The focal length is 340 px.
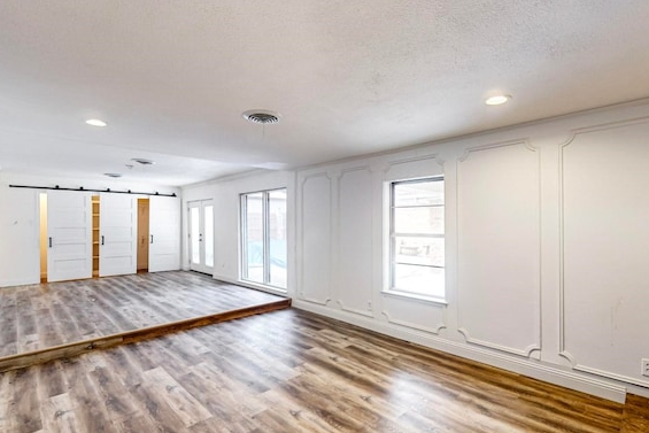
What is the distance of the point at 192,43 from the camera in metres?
1.67

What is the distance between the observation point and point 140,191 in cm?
843

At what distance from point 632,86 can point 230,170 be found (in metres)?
5.65

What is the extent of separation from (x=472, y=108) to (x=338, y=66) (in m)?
1.31

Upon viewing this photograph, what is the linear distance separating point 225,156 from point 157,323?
2.31m

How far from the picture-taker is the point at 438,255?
12.7 ft

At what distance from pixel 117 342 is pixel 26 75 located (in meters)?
2.90

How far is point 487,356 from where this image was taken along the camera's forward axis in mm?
3328

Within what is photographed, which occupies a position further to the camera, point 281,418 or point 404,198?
point 404,198

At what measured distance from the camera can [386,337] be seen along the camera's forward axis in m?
4.10

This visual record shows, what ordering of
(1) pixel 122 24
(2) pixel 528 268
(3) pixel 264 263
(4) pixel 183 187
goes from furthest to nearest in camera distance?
1. (4) pixel 183 187
2. (3) pixel 264 263
3. (2) pixel 528 268
4. (1) pixel 122 24

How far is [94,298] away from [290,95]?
17.7ft

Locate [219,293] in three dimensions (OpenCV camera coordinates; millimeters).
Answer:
(-1884, 1387, 5979)

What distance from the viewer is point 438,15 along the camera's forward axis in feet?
4.89

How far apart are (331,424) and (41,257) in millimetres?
8269

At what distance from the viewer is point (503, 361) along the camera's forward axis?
3221 millimetres

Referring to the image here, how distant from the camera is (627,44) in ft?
5.76

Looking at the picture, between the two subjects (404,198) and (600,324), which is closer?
(600,324)

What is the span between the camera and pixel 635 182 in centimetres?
261

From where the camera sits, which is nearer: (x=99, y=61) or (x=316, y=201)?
(x=99, y=61)

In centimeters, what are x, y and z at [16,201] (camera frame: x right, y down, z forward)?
(-629, -30, 672)

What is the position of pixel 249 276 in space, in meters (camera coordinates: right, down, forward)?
(-1.51, 1.20, 6.70)

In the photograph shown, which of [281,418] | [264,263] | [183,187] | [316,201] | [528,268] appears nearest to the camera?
[281,418]
